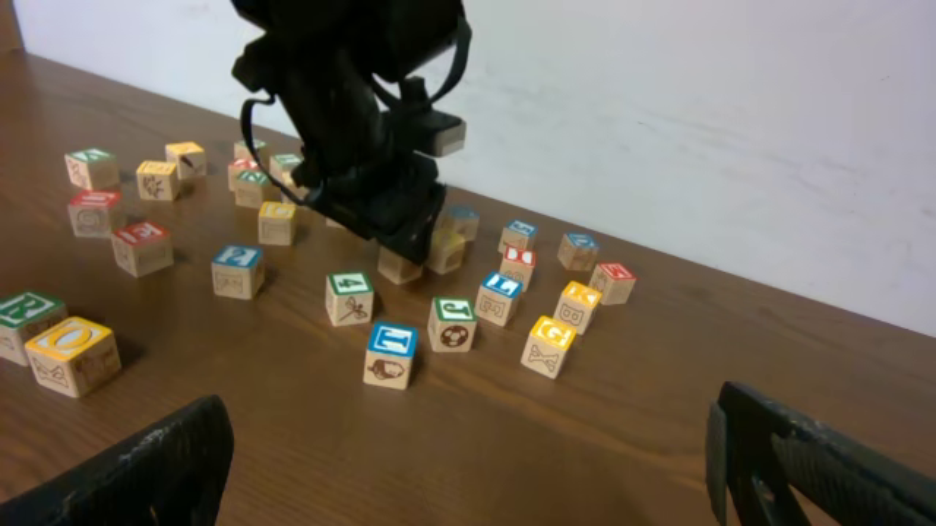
### The blue-edged cube seen at (391, 345) sits on which side of the fingers, left or right? Return JSON.
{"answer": "left"}

### Looking at the gripper, is the yellow-faced cube seen at (73, 351) off to its left or its right? Return JSON.
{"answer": "left"}

### Report the distance the yellow-faced cube seen at (73, 351) lies ahead of the fingertips along the gripper's heading. Answer in inches. A rough figure will do. Return JSON.
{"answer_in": 6}

### would 6in of forward travel leave the gripper short of the blue-edged cube seen at (391, 345)
Return JSON.
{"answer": true}

